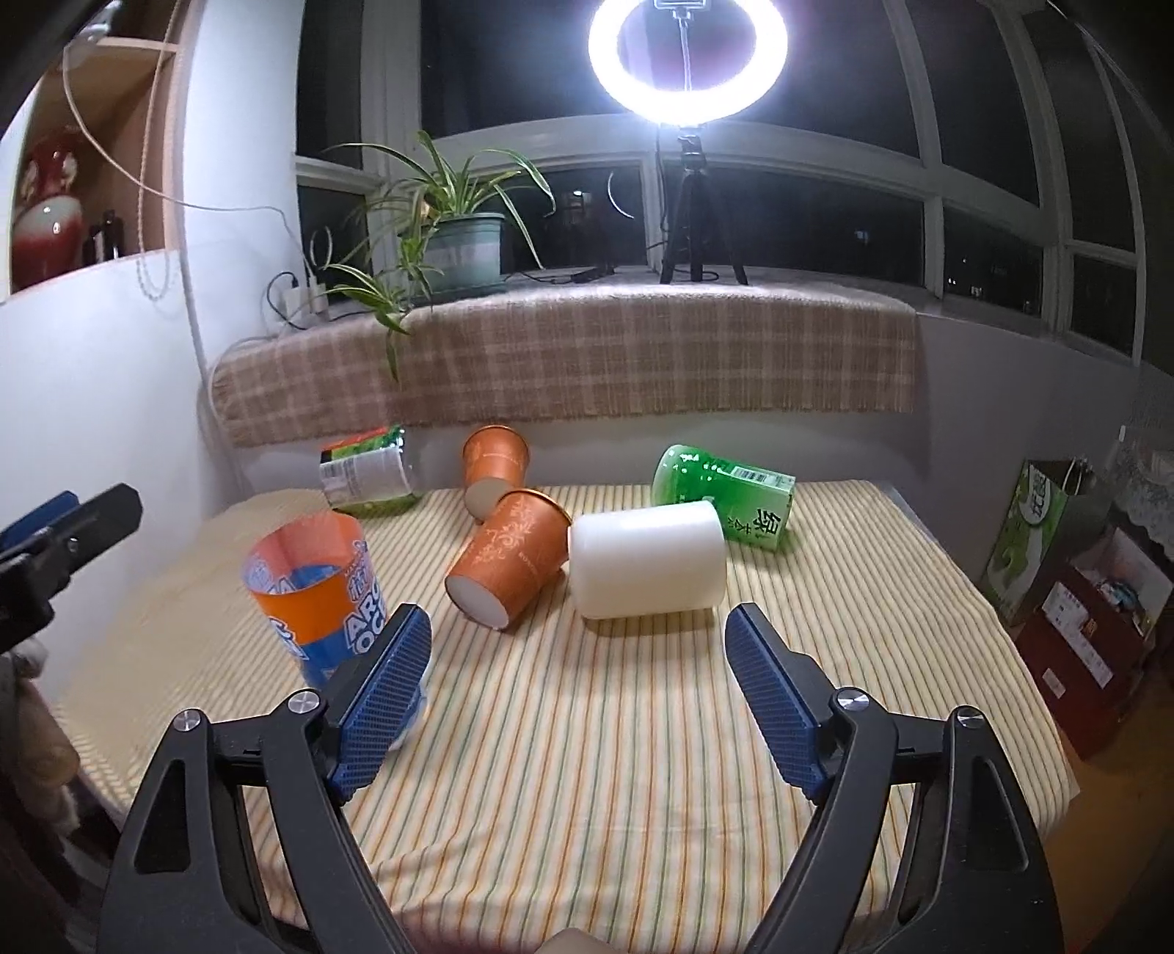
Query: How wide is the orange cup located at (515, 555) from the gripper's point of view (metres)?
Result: Around 0.057 metres, I'd say.
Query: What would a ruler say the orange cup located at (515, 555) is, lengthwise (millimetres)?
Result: My estimate is 100 millimetres.
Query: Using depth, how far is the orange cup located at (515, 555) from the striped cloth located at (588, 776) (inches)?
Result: About 5.7 inches apart.
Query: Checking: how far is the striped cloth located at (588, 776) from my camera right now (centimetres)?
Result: 19.5 centimetres, roughly.
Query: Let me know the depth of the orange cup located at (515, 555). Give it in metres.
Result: 0.287 metres, roughly.
